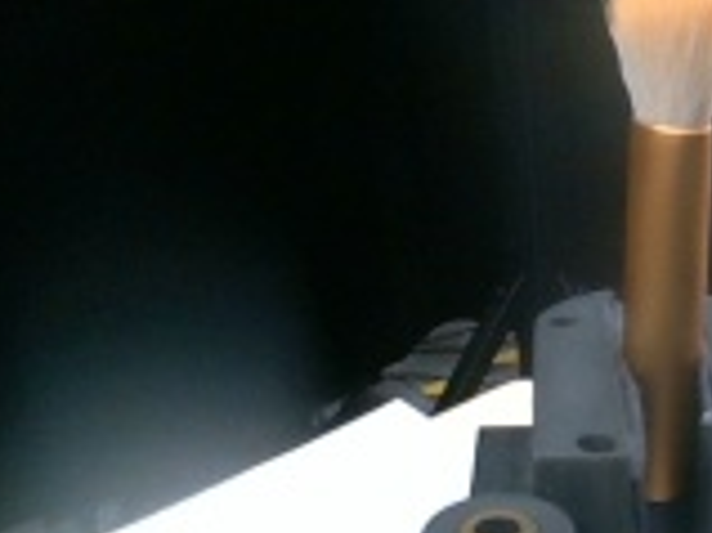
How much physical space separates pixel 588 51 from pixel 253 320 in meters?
0.604

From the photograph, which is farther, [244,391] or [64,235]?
[244,391]

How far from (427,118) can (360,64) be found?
142mm

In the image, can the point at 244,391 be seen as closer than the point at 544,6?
No

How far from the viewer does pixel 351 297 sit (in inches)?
59.96

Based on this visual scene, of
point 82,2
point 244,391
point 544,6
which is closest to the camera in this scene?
point 82,2

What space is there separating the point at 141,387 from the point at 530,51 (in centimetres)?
70.2

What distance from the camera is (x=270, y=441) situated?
1529 millimetres

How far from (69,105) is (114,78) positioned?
62mm

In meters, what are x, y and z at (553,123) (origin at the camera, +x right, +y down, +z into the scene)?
(0.288, -0.208, 1.395)

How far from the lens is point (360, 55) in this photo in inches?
57.33

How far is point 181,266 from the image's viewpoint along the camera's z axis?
53.59 inches

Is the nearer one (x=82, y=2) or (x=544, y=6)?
(x=82, y=2)

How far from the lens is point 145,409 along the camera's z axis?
4.579 ft

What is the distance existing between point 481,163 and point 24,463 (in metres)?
0.771

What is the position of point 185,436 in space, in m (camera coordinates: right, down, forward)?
(-0.229, 0.241, 1.439)

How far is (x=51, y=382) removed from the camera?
131.9cm

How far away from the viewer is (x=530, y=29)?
135.5cm

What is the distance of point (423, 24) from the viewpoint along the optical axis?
4.915 feet

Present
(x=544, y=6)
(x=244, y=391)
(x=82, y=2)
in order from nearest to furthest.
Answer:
(x=82, y=2) < (x=544, y=6) < (x=244, y=391)

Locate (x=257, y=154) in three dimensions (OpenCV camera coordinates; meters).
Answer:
(-0.124, -0.151, 1.394)

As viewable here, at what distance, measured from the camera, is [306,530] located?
20.47 inches

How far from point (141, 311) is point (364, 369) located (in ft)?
1.250
